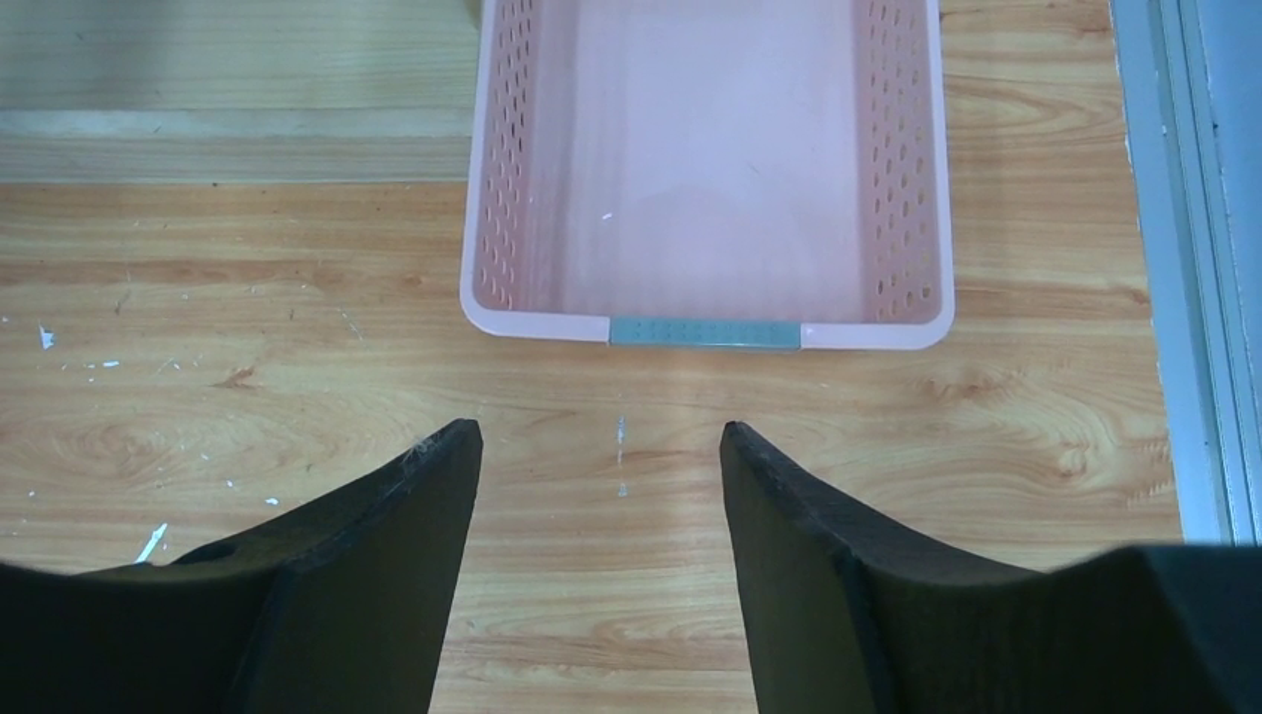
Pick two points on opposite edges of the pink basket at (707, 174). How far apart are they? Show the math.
Physical span ≈ 20.7 cm
Opposite edges: (471, 174), (947, 174)
Span in pixels = 947 - 471 = 476 px
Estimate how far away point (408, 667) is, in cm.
10.0
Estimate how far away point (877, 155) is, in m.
0.34
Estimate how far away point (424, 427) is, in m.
0.35
